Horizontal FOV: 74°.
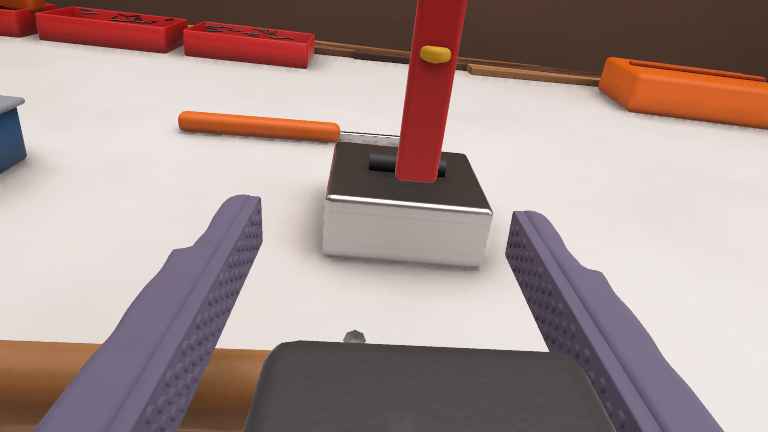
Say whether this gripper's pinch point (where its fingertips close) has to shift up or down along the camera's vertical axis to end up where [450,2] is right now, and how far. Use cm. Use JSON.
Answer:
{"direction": "up", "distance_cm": 12.4}

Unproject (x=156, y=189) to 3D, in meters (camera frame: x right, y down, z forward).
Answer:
(-0.196, -0.023, 0.439)

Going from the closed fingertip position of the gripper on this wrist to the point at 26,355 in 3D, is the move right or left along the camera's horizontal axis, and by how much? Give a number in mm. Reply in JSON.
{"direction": "left", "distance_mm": 111}

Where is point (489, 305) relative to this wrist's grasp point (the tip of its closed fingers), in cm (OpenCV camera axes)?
(7.0, 5.7, 17.4)

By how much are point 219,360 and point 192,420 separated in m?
0.02

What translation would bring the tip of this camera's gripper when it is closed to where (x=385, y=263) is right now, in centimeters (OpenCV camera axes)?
(0.0, 3.2, 20.6)

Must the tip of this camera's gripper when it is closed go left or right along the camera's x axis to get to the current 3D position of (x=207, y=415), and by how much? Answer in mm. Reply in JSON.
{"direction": "left", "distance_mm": 55}

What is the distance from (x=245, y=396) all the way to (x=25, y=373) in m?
0.07

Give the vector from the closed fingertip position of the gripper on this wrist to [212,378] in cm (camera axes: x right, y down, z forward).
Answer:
(-5.4, 4.7, -1.1)

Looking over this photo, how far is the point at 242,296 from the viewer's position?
32.2cm

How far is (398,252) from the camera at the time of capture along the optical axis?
0.37m

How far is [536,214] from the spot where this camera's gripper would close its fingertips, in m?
0.05

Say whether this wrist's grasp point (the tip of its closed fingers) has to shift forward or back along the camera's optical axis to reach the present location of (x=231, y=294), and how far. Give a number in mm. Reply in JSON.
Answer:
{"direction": "back", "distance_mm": 36}

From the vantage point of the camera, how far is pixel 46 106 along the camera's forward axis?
1.955 ft

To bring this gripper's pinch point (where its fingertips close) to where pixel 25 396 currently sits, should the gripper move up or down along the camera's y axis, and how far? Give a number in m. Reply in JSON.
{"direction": "down", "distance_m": 0.050}

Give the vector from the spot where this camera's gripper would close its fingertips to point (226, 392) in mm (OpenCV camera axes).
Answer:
(-49, 51, -12)

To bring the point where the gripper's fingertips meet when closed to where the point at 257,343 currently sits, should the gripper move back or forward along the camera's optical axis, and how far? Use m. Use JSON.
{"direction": "forward", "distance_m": 0.117}

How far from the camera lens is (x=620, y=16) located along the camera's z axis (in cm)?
130.3

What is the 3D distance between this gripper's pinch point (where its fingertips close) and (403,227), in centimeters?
19.4
